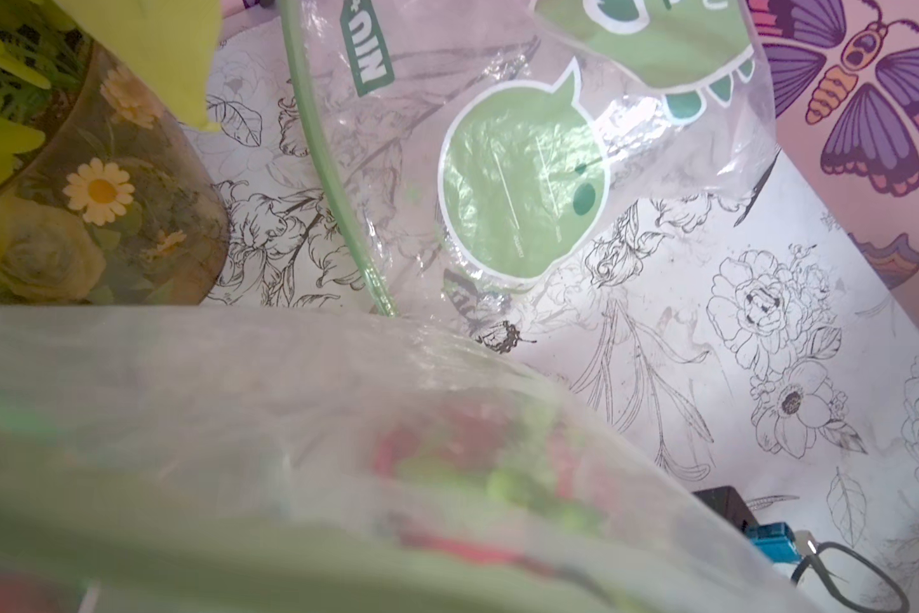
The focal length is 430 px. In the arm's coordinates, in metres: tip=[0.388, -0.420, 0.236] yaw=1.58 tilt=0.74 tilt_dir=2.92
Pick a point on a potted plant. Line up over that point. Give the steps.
Potted plant: pixel (56, 201)
Spot straight below the gripper: (421, 488)
Offset right in the picture ≈ -0.160 m
Offset up in the picture ≈ 0.117 m
Picture right, in the arm's axes = (cos(yaw), sin(yaw)) = (cos(1.58), sin(1.58)) = (-0.009, 1.000)
Picture up, in the arm's axes = (-sin(yaw), cos(yaw)) = (-1.000, -0.009)
Move = offset right × picture right + offset up × picture up = -0.160 × (-0.009, 1.000) + 0.117 × (-1.000, -0.009) = (-0.116, -0.161) m
Target = tip + move = (0.388, -0.420) + (-0.116, -0.161) = (0.272, -0.581) m
Length of the move = √((-0.116)² + (-0.161)²) = 0.198 m
Lined up to begin with (within 0.02 m)? 0.198 ≥ 0.02, so no
